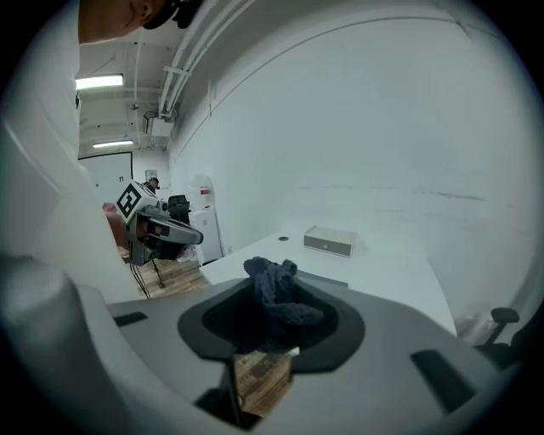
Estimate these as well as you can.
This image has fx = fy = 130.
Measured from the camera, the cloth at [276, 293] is 8.9 centimeters away.
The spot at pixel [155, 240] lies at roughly 20.6 centimeters from the camera.
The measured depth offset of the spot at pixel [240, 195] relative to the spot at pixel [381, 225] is 68.3 centimeters.
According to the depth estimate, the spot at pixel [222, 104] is 114.3 centimeters from the camera.
